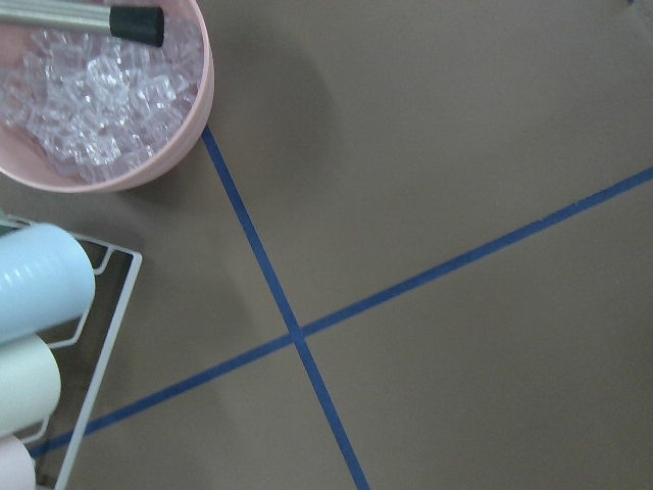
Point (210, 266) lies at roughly 42.2 cm from the camera.
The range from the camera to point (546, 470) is 38.9 cm.
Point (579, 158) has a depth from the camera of 41.2 cm.
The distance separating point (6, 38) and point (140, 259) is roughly 20.4 cm.
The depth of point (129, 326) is 42.1 cm.
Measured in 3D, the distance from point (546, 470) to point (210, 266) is 33.0 cm.
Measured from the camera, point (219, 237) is 42.4 cm away.
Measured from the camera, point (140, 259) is 41.9 cm away.
